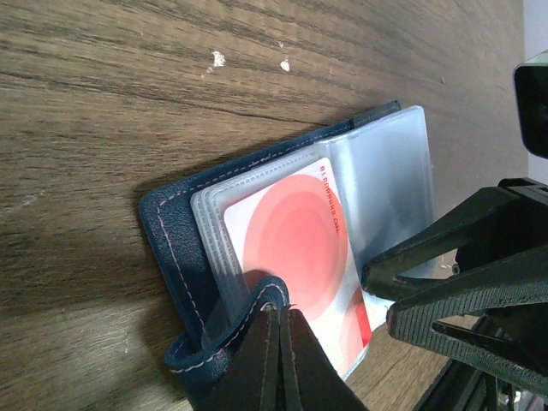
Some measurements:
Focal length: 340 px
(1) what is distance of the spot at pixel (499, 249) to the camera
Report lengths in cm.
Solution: I'd estimate 15.6 cm.
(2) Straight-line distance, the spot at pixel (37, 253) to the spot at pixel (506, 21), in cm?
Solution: It's about 60.2 cm.
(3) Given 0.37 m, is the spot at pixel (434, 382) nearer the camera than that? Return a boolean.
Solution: True
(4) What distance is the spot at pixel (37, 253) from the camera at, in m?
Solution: About 0.072 m.
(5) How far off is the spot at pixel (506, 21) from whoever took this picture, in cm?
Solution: Estimated at 46.2 cm.
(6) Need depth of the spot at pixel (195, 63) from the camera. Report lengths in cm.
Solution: Roughly 10.2 cm.
